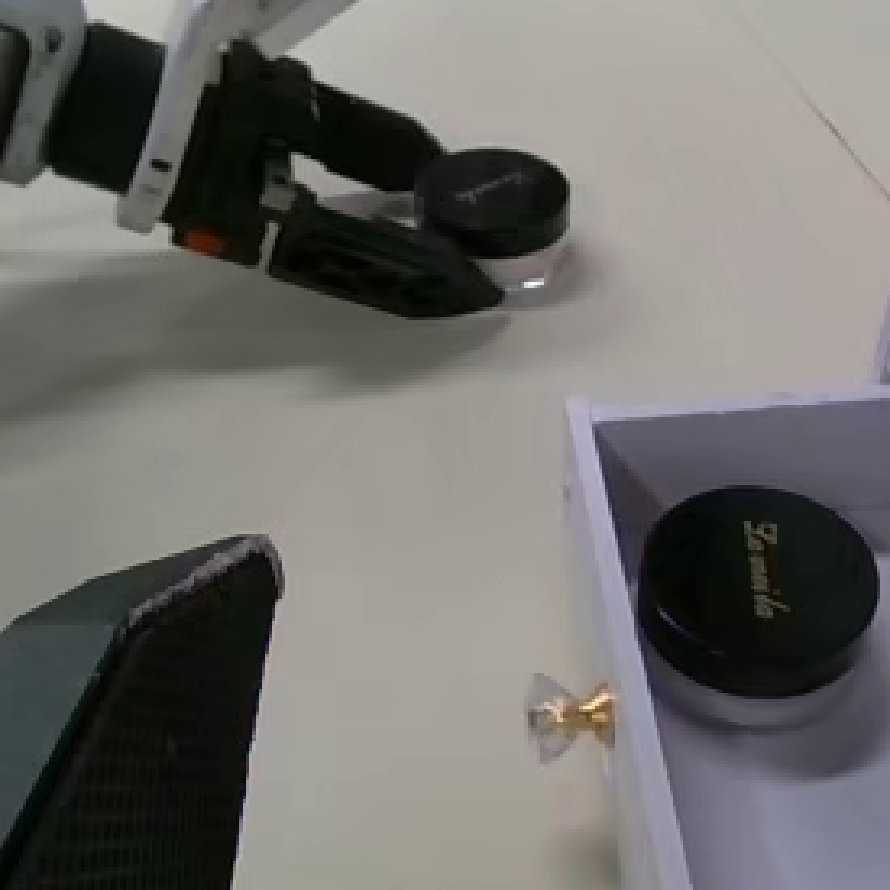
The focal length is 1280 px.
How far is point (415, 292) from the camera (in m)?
0.40
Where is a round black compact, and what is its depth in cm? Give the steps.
Pixel: (758, 580)
Endpoints: (714, 715), (788, 494)
Size in the image = sqrt((788 - 714)^2 + (715 - 494)^2) = 233 px
Real size: about 5.2 cm
Distance from the camera = focal length * real size / size in the image = 1280 * 5.2 / 233 = 28.6 cm
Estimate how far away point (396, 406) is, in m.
0.38
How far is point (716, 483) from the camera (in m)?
0.31
